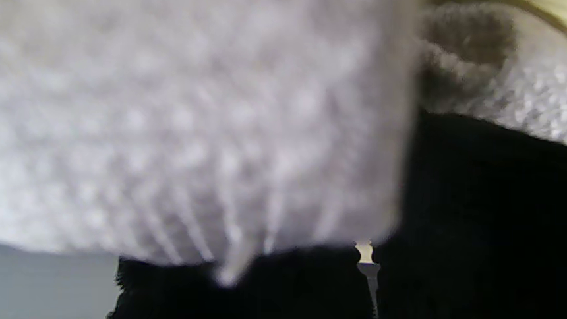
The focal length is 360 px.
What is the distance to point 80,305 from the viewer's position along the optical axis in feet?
1.526

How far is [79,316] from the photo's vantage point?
0.460 metres

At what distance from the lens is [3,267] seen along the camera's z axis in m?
0.465

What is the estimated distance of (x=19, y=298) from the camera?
45.6cm
